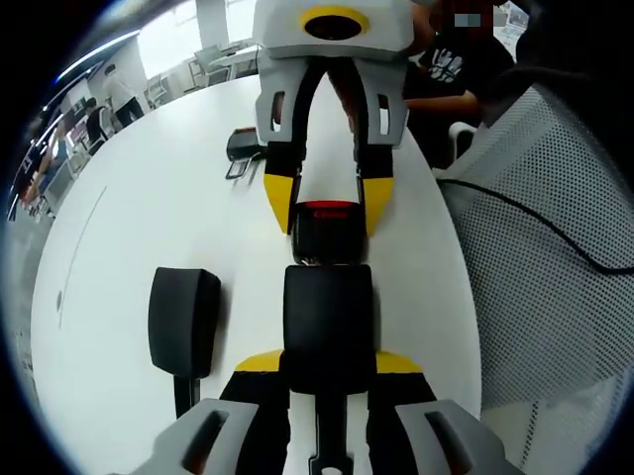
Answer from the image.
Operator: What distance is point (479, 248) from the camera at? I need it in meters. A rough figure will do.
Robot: 0.16m
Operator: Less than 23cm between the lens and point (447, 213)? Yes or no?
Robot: yes
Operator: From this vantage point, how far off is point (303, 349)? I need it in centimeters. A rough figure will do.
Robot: 10cm
